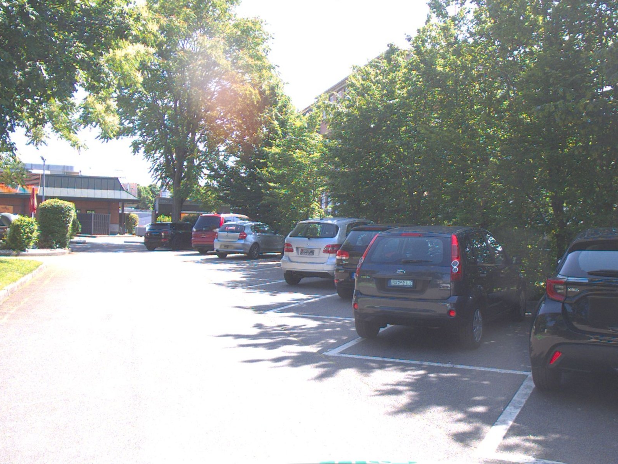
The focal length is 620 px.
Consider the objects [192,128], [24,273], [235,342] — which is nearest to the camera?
[235,342]

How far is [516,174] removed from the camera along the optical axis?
36.0ft

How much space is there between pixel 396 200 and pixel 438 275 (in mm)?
9560

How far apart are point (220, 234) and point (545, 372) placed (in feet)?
66.7

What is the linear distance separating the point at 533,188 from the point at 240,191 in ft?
83.0

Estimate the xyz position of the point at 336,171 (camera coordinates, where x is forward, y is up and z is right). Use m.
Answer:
(22.08, 2.03, 0.98)

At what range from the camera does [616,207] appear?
10.3m

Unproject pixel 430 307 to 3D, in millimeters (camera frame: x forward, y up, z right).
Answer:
(7402, -864, 1450)

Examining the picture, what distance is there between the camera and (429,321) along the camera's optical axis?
7.41 m

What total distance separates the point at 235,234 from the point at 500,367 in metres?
18.9

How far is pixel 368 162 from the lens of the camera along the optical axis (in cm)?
1872

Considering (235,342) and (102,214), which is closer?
(235,342)

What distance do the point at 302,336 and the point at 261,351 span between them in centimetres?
119

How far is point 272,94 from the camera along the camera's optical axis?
3627 cm

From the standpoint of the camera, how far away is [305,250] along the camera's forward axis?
1474 centimetres

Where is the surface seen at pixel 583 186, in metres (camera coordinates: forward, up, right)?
(10.43, 0.73, 4.66)

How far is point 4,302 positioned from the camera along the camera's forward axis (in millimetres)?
12051

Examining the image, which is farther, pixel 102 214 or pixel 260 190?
pixel 102 214

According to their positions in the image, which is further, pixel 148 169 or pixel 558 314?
pixel 148 169

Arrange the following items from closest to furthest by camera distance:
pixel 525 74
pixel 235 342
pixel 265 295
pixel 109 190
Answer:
1. pixel 235 342
2. pixel 525 74
3. pixel 265 295
4. pixel 109 190

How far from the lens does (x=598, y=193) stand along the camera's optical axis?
1011cm

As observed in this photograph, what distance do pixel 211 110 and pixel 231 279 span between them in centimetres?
2322

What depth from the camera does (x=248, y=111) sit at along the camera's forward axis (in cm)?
3520
